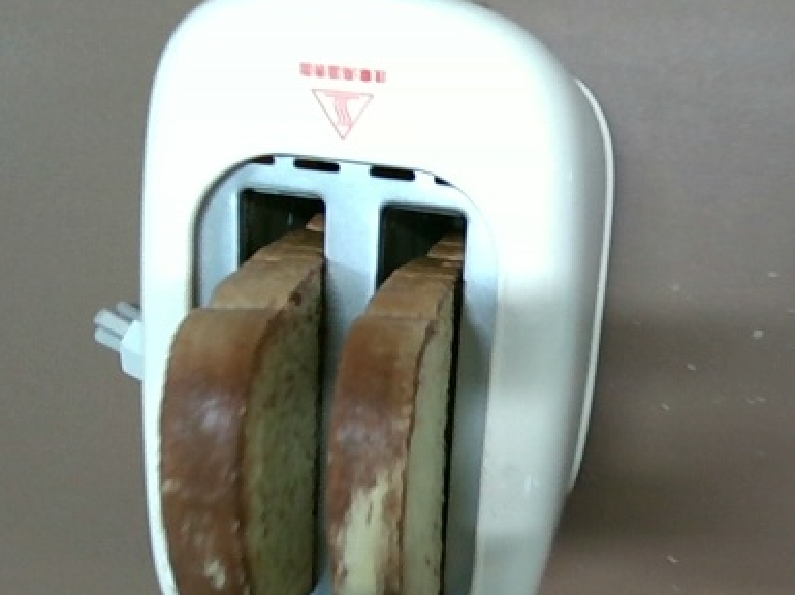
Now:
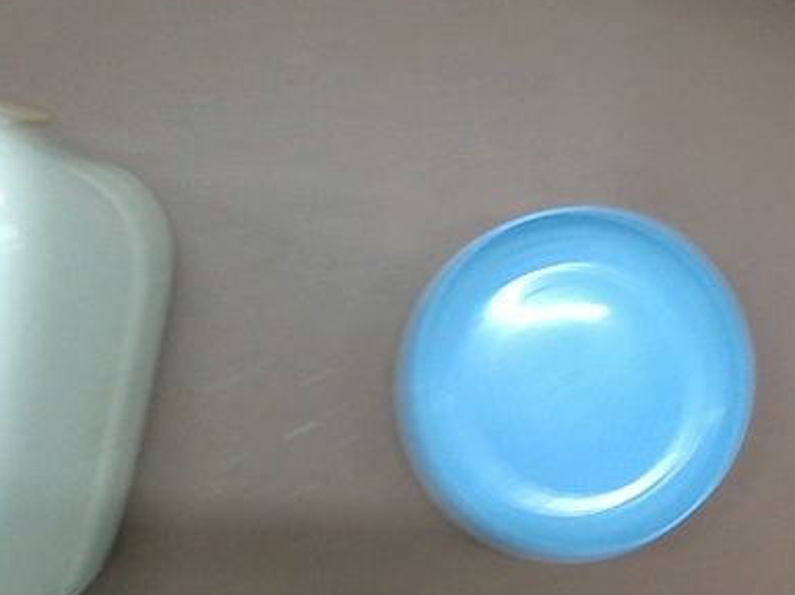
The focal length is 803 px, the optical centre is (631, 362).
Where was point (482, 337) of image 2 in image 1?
out of view
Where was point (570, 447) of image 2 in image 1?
out of view
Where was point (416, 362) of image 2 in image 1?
out of view
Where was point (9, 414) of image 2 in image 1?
[565, 365]
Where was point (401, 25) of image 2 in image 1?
out of view
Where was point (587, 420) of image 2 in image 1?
out of view
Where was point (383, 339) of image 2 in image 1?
out of view
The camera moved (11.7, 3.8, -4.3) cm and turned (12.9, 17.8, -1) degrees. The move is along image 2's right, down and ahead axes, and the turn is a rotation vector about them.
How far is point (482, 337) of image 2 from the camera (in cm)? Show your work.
In image 1: out of view, so can't triangulate
Depth ~ 45.4 cm
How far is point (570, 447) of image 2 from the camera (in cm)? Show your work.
In image 1: out of view, so can't triangulate
Depth ~ 47.2 cm
